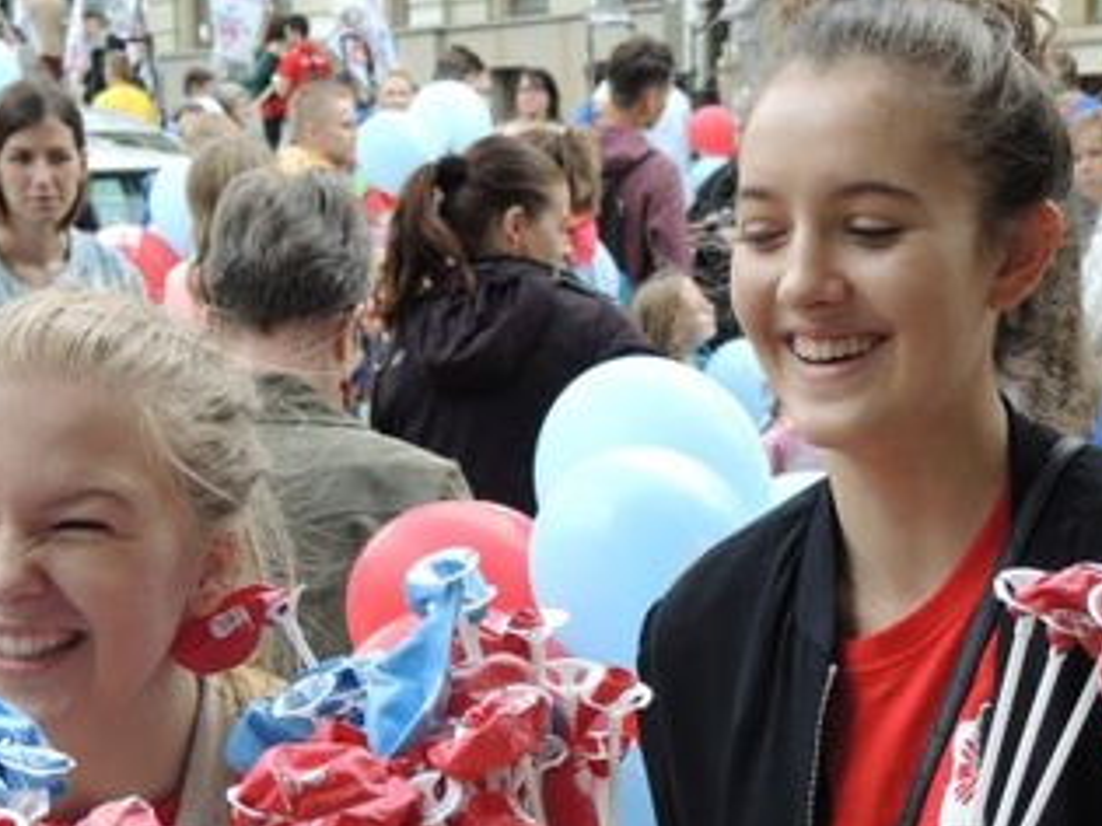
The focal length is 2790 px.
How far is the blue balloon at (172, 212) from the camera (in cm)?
1014.8
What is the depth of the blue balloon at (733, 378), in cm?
709.0
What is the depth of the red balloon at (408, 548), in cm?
420.7
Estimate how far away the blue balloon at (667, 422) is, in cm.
457.8
